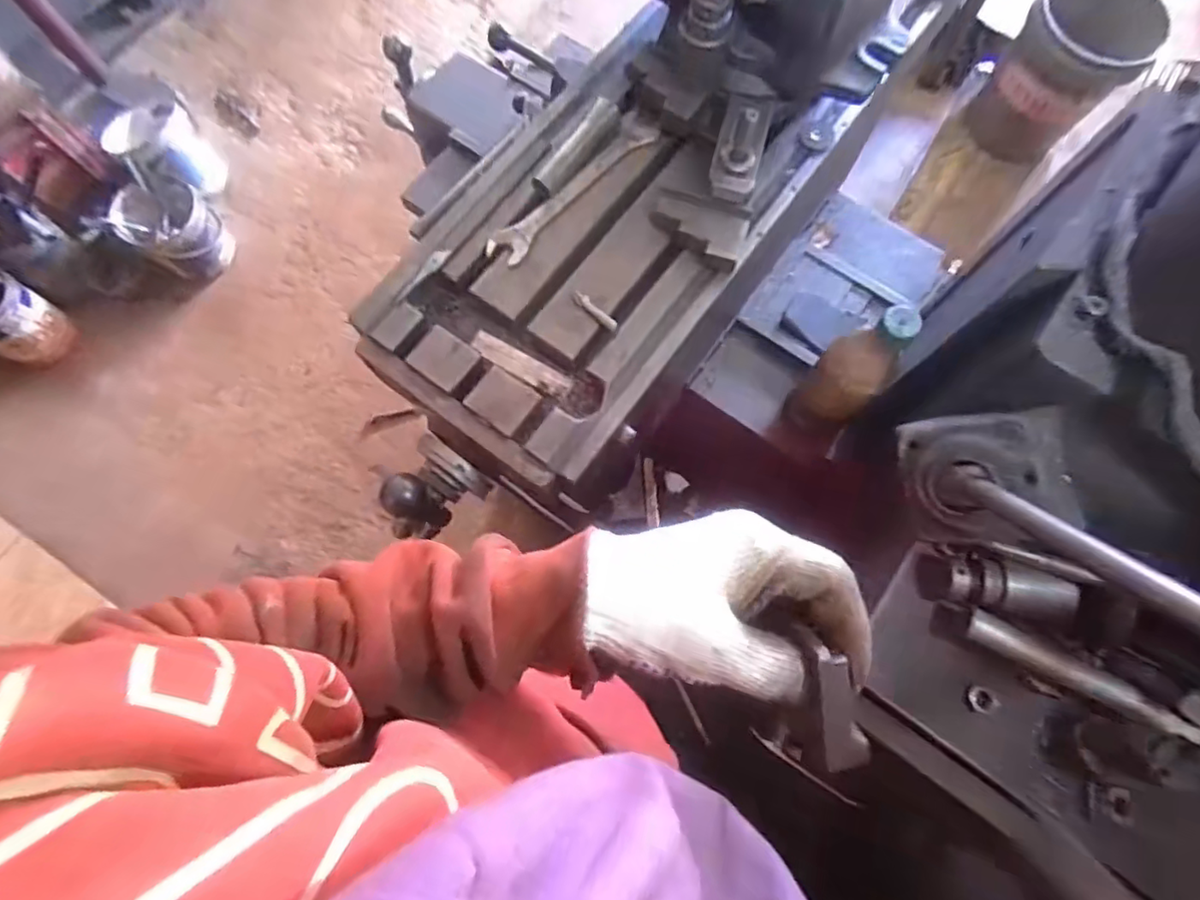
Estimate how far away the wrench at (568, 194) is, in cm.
54.8
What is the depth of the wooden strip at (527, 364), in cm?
54.8
